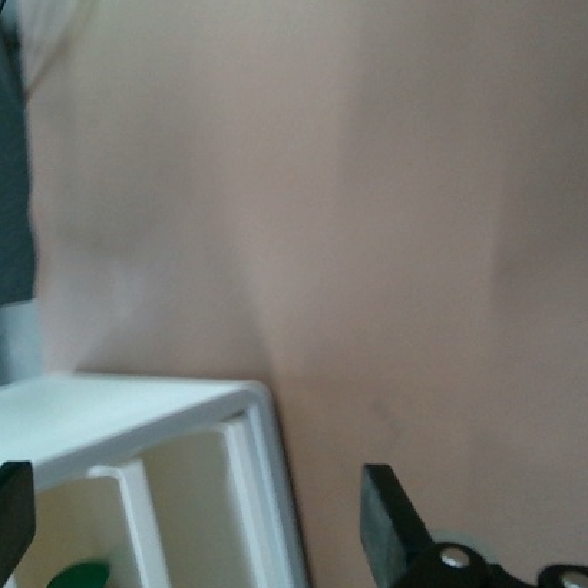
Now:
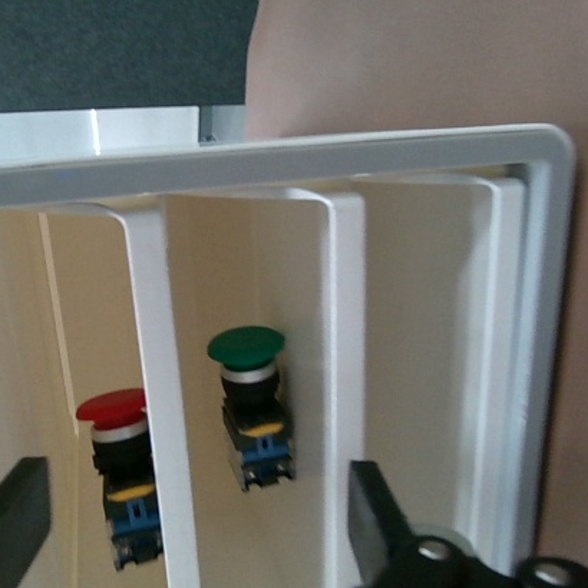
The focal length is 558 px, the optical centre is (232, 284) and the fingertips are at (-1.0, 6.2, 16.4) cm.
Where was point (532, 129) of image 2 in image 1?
[240, 388]
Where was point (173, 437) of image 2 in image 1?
out of view
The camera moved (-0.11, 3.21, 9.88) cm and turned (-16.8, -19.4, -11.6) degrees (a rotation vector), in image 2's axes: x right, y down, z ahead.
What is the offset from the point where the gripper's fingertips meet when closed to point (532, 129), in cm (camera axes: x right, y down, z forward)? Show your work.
Match in image 1: (240, 388)
Lens distortion: small
With the camera's turn undone = (240, 388) rotated by (16.8, 19.4, 11.6) degrees = (431, 243)
Disparity in y = 243 − 129 = 114 px
Pixels from centre = 243 − 284 = -41 px
Depth = (focal length × move down − pixels from centre × move ahead) ÷ disparity = (558 × 3.21 − (-41) × 9.88) ÷ 114 = (1791.18 − (-405.08)) ÷ 114 = 2196.26 ÷ 114 = 19.3 cm
Right of the camera = (x − centre x) × depth ÷ focal length = (532 − 232) × 19.3 ÷ 558 = 10.4 cm
Down from the camera = (y − centre y) × depth ÷ focal length = (129 − 284) × 19.3 ÷ 558 = -5.4 cm
From the fingertips = (right, down, depth) − fingertips = (10.4, -5.4, 19.3) − (-1.0, 6.2, 16.4) = (11.4, -11.6, 2.9) cm
Between the fingers? no
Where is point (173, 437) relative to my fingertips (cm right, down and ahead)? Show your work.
Match in image 1: out of view, so can't triangulate
Depth ≈ 18.7 cm
Right of the camera = (x − centre x) × depth ÷ focal length = (173 − 232) × 18.7 ÷ 558 = -2.0 cm
Down from the camera = (y − centre y) × depth ÷ focal length = (437 − 284) × 18.7 ÷ 558 = 5.1 cm
From the fingertips = (right, down, depth) − fingertips = (-2.0, 5.1, 18.7) − (-1.0, 6.2, 16.4) = (-1.0, -1.1, 2.3) cm
Between the fingers? no
